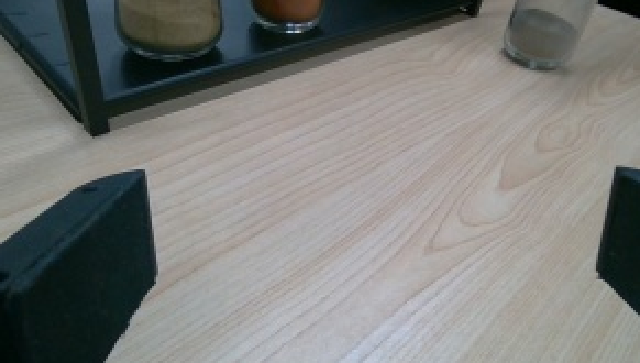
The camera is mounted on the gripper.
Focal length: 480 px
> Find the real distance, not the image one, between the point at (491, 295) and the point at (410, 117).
14 centimetres
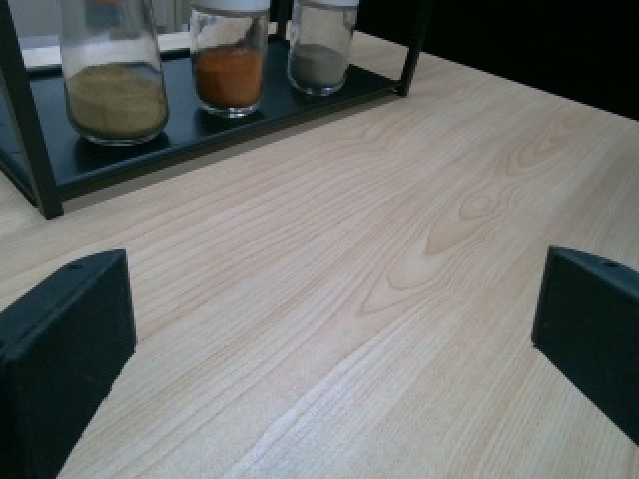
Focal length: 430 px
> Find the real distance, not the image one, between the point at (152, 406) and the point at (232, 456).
4 centimetres
